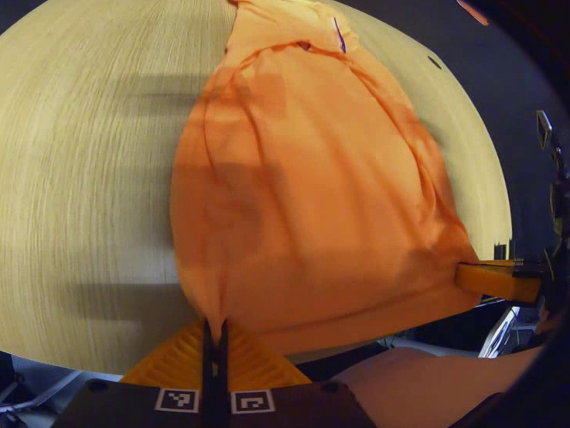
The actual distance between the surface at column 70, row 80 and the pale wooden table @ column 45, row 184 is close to 13.4 cm.
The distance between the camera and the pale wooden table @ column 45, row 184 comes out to 12.3 cm.
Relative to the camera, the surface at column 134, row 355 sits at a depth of 13.1 cm.
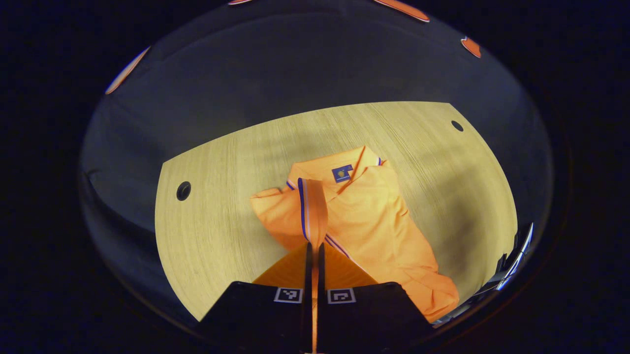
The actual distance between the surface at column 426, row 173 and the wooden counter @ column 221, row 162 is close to 48.6 cm.
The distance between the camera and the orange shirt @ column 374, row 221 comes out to 25.2 cm.
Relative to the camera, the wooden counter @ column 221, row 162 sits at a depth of 33.7 cm.
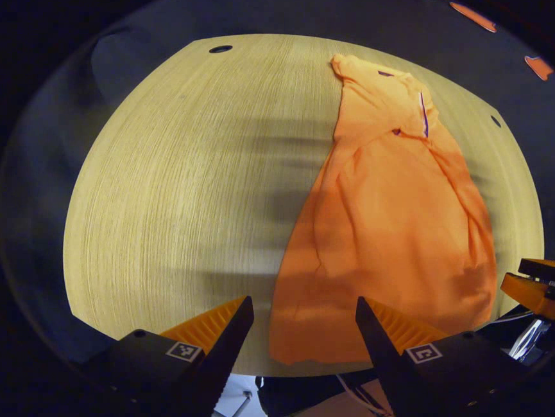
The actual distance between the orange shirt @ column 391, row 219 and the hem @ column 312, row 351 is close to 18.6 cm.
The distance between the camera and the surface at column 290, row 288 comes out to 18.6 cm.
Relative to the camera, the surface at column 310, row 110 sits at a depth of 26.0 cm.
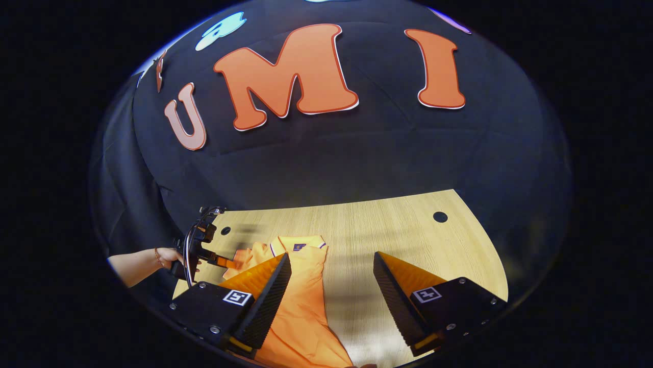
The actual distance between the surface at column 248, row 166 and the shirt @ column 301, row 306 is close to 50.7 cm.
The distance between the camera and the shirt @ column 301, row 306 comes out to 27.7 cm.
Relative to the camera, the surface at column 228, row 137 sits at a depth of 43.0 cm.
